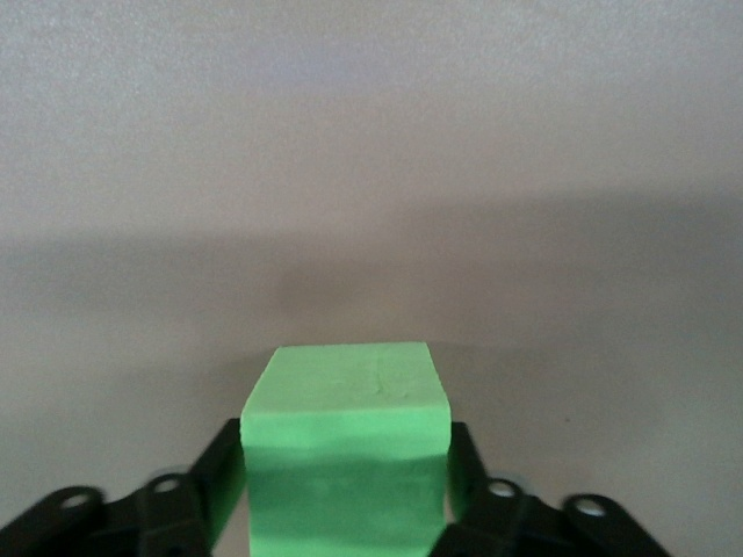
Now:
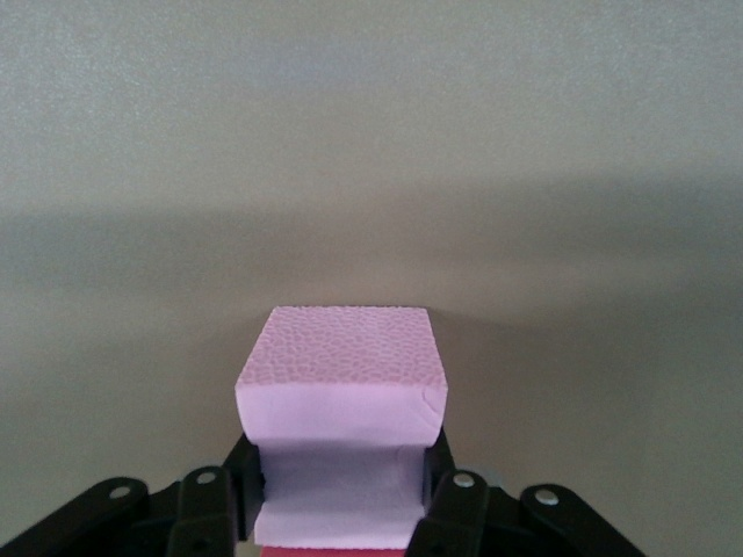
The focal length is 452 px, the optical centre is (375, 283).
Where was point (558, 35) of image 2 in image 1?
out of view
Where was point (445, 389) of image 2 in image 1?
moved
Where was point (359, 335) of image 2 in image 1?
moved
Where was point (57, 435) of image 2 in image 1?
out of view
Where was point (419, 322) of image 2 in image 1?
moved
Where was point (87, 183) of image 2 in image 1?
out of view
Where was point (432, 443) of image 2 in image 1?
on the gripper
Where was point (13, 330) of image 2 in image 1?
out of view
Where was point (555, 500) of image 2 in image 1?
on the gripper
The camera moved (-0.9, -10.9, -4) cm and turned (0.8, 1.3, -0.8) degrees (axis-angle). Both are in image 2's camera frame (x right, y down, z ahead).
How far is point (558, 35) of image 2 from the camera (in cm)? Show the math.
In image 1: out of view, so can't triangulate
Estimated depth ≈ 14.8 cm
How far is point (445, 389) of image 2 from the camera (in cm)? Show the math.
In image 1: it moved, so can't triangulate
Estimated depth ≈ 12.5 cm
